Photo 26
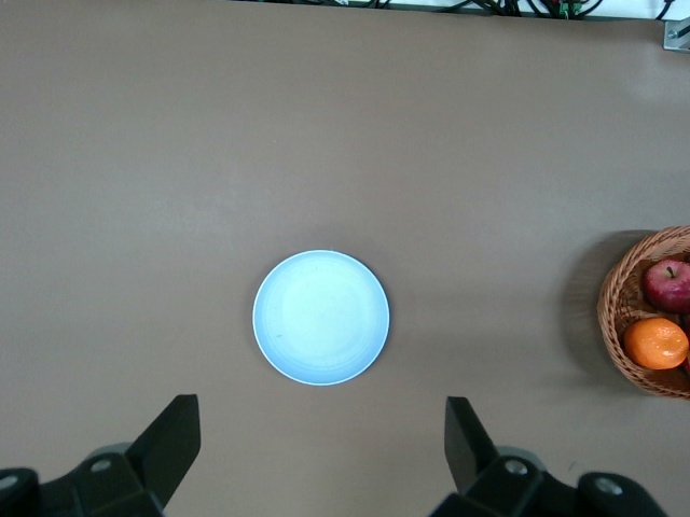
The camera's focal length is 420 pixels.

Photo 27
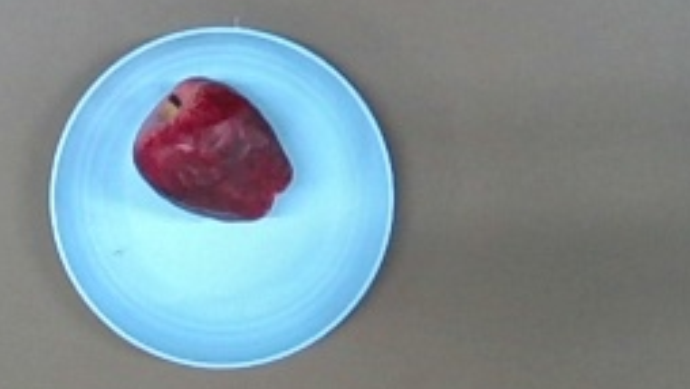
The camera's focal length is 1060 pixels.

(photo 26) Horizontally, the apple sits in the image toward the right.
